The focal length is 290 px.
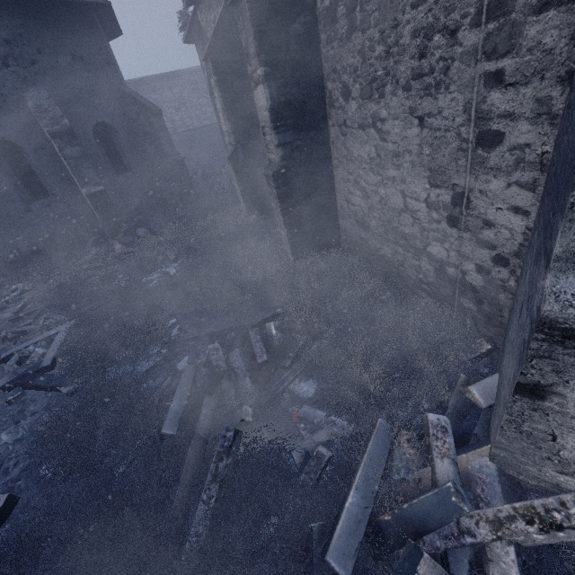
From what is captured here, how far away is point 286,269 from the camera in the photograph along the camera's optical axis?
6.16m

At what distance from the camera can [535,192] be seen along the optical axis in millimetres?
2582

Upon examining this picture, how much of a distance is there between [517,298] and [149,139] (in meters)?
13.3

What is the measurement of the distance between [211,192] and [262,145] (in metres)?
5.61

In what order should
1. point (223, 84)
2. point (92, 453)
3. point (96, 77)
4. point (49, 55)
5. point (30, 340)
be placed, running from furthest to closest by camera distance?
1. point (96, 77)
2. point (49, 55)
3. point (223, 84)
4. point (30, 340)
5. point (92, 453)

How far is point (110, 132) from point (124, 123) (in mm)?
649

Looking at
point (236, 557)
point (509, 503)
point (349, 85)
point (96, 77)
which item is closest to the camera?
point (509, 503)

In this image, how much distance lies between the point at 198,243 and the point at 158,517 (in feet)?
24.3

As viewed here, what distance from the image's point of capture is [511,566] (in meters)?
1.98

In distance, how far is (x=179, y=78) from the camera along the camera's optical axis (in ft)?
116

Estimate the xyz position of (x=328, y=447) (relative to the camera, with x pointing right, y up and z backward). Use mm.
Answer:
(451, -1768, -3170)

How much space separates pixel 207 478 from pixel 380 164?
15.1 feet

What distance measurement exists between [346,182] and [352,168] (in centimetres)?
38

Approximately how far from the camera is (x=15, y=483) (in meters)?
3.69

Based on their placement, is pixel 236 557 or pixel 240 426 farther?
pixel 240 426

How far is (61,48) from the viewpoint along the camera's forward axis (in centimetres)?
927

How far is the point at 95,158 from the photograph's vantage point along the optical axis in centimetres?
1047

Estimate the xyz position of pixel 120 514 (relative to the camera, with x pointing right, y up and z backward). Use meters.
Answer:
(-1.68, -2.29, -2.91)

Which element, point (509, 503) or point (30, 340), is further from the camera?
point (30, 340)

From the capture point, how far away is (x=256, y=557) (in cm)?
234

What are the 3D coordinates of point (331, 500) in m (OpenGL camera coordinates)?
(0.40, -1.91, -2.57)

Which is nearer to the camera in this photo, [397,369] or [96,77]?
[397,369]

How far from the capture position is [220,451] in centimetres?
299
